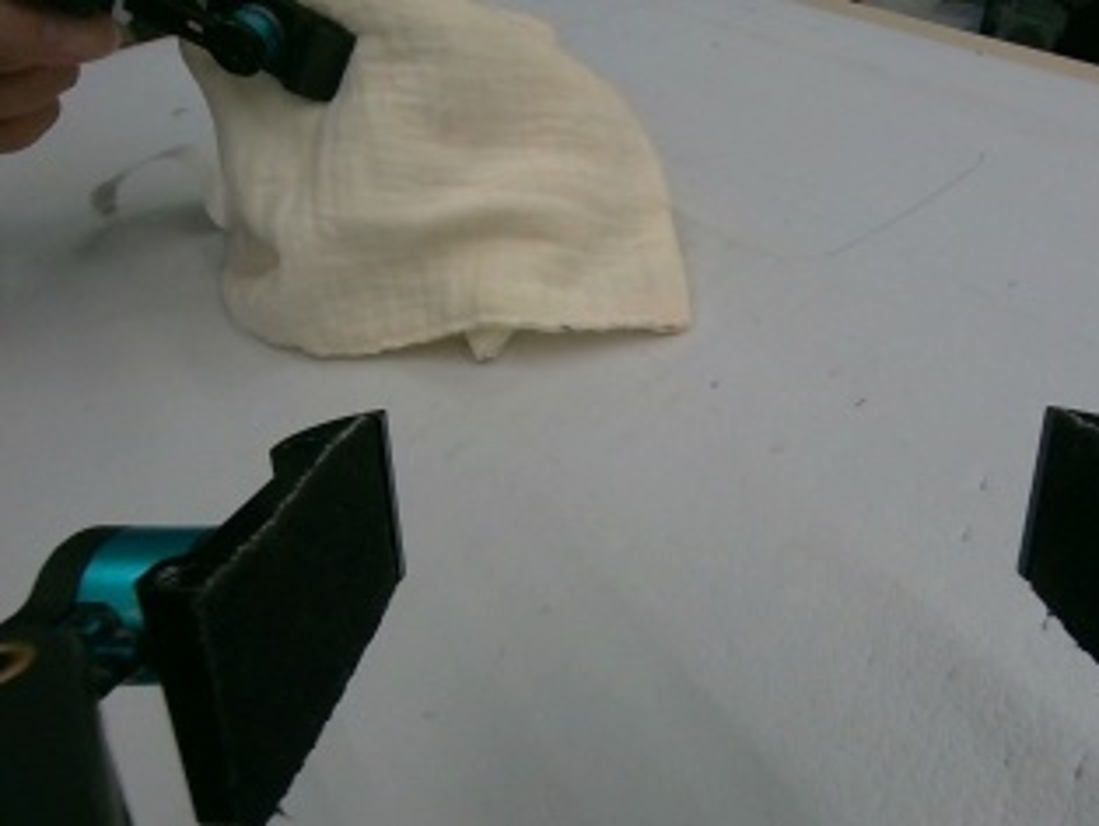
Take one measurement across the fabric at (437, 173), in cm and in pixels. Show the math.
Real size ≈ 14.6 cm
Edges: (227, 202), (650, 145)
Size in pixels = √((650 − 227)² + (202 − 145)²) = 427 px
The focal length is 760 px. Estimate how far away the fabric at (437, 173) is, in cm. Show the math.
Distance from the camera = focal length × real size / size in pixels = 760 × 14.6 / 427 = 26.0 cm
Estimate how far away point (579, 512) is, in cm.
20.3
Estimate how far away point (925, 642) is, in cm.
17.2
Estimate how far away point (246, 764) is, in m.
0.065
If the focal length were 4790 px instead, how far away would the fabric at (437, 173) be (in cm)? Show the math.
Distance from the camera = focal length × real size / size in pixels = 4790 × 14.6 / 427 = 163.8 cm
